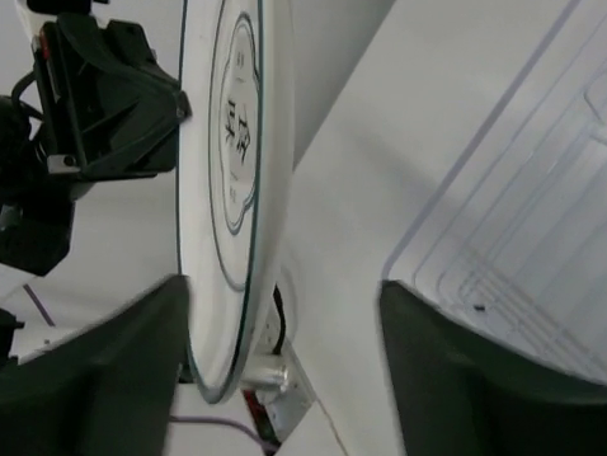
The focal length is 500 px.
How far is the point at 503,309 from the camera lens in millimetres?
486

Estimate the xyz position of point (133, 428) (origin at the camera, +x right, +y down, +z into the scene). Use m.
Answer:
(-0.034, 0.040, 0.099)

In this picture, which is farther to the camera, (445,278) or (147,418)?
(445,278)

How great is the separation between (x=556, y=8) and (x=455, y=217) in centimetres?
24.6

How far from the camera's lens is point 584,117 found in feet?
1.550

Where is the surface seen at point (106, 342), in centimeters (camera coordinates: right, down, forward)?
(-3.8, 2.2, 9.4)

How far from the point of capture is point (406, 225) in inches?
24.32

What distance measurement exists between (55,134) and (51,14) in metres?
0.086

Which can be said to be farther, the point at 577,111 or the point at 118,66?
the point at 577,111

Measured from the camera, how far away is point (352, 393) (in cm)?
61.2

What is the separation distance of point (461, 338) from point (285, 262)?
0.712m

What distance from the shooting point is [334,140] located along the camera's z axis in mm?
790

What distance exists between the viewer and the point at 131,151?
0.278 m

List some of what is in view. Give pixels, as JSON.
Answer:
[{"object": "wire rack", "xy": [586, 200]}]

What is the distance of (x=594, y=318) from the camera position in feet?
1.376

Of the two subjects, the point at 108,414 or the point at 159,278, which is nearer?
the point at 108,414

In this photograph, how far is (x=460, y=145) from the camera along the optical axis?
0.582 metres

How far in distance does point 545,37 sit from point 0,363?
68.7 cm
